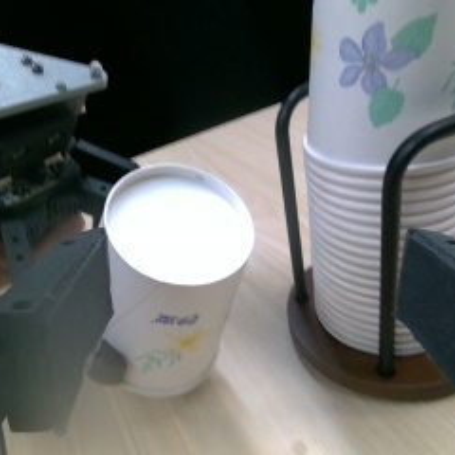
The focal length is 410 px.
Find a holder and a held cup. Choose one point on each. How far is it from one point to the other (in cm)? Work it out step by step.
Holder: pixel (389, 251), depth: about 15.3 cm
Held cup: pixel (173, 275), depth: about 13.2 cm
Offset across the image: about 7.8 cm
Depth offset = 15.3 - 13.2 = 2.1 cm
Straight-line distance = sqrt(offset across the image^2 + depth offset^2) = sqrt(7.8^2 + 2.1^2) = 8.1 cm
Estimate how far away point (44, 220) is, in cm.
20.6
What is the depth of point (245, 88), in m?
1.164
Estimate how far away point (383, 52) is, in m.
0.138
